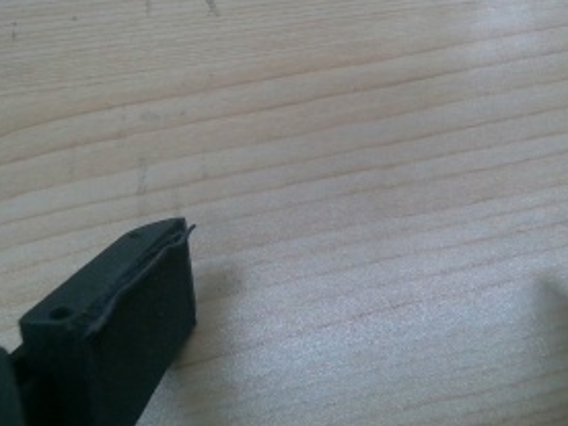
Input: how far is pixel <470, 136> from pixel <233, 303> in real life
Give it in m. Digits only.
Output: 0.075
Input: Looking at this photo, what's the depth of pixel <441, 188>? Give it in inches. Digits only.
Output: 4.3
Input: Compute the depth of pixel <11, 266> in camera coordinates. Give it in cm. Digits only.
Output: 11.4
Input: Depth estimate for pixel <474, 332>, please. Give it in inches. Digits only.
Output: 3.7
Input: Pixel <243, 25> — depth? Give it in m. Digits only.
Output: 0.145
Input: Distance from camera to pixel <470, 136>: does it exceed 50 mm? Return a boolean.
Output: true
